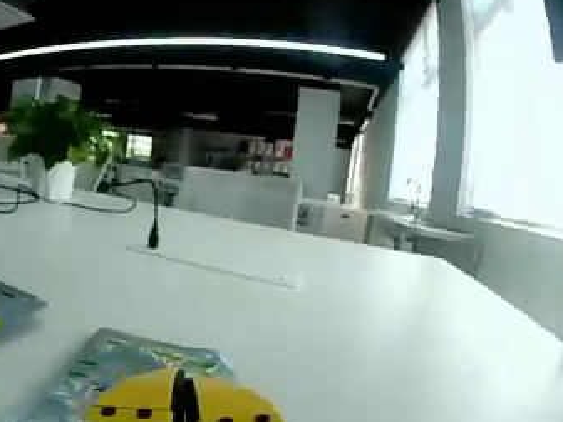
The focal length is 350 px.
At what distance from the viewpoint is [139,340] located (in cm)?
25.7

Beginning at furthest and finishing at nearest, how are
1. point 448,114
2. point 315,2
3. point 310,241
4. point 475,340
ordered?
point 315,2
point 448,114
point 310,241
point 475,340

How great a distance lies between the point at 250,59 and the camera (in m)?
4.618

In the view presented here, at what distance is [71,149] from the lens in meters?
0.828

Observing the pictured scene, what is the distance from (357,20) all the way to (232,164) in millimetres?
2700

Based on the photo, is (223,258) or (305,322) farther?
(223,258)

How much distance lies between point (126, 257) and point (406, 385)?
1.391 feet

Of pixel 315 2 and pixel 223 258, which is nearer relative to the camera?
pixel 223 258

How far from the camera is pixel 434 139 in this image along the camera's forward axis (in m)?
2.588

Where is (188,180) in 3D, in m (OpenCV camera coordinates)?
(-0.339, -0.114, 1.269)

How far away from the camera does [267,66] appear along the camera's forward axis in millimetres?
4711

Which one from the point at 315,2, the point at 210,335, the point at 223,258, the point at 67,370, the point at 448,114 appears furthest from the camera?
the point at 315,2

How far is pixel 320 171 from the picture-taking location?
17.477 ft

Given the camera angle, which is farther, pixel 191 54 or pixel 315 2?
pixel 191 54

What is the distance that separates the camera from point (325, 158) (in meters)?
5.338

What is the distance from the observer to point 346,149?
18.784ft

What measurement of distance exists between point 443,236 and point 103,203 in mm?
1377

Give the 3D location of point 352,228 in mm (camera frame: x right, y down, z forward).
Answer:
(622, 151, 3038)

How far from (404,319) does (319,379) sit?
0.223 m

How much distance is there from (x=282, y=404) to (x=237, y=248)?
1.633 feet

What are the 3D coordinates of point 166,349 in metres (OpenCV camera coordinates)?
(-0.086, 0.111, 0.255)

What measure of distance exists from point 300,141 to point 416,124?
2236 millimetres

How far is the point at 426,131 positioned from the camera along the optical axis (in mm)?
2935
